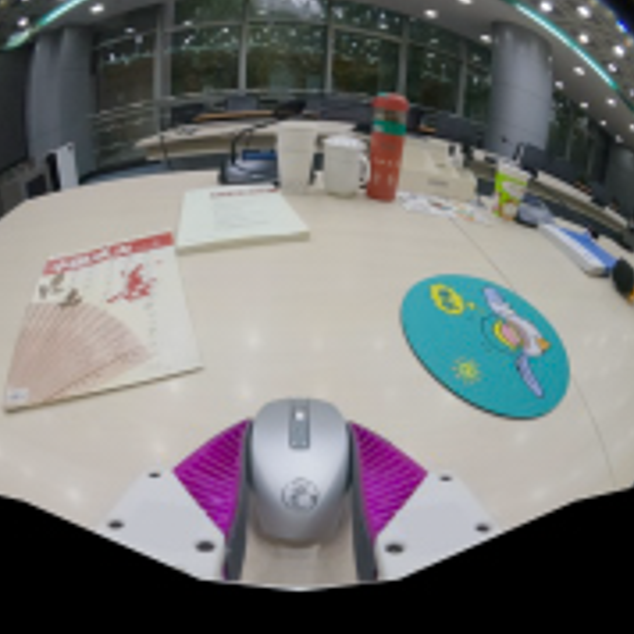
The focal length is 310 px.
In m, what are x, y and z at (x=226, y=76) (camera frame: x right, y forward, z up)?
(-1.385, 3.677, 3.819)

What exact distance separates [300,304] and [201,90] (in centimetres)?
530.1

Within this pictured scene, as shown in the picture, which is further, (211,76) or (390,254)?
(211,76)

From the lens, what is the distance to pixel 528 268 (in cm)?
44.2

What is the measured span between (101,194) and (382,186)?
2.233 feet

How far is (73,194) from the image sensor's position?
0.629 metres

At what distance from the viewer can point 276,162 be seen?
0.629m

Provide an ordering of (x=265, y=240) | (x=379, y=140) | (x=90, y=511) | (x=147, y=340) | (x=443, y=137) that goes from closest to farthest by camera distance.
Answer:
(x=90, y=511)
(x=147, y=340)
(x=265, y=240)
(x=379, y=140)
(x=443, y=137)

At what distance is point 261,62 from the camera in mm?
3646

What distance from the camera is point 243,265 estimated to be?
0.363 metres

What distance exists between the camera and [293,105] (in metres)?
2.401

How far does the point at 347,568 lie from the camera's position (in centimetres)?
13.2

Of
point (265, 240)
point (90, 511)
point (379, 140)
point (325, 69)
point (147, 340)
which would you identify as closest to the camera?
point (90, 511)

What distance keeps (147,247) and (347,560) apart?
0.423 m

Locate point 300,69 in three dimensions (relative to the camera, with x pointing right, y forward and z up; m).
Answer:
(-0.194, 3.840, 3.992)

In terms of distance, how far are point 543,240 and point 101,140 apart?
19.052 feet

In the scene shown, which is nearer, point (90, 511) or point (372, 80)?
point (90, 511)

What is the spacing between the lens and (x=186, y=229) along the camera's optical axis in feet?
1.346

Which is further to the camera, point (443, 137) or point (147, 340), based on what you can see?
point (443, 137)

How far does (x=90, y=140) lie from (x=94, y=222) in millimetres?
5132

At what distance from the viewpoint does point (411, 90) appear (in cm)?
424.2

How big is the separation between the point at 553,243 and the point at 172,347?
80.2 cm

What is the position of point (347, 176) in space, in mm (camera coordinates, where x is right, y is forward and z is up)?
(61, 555, 269)
